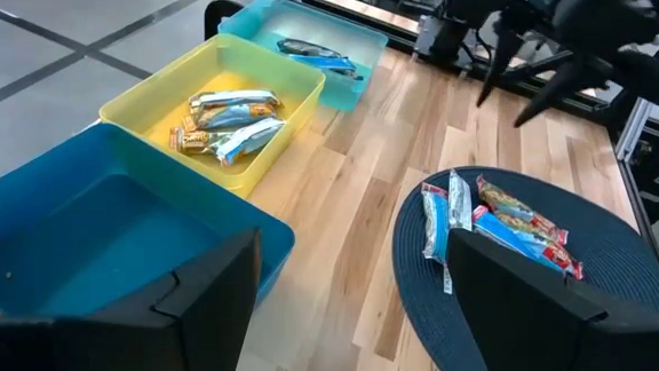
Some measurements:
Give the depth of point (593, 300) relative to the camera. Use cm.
6.5 cm
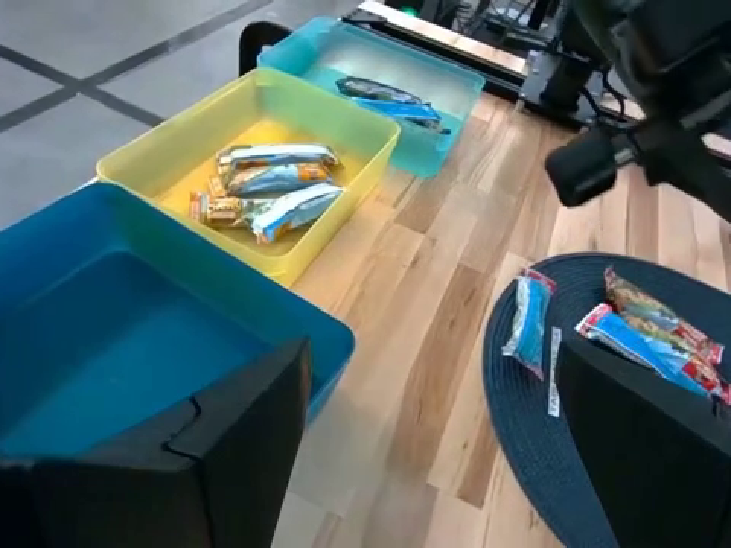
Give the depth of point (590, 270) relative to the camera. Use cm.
53.5 cm
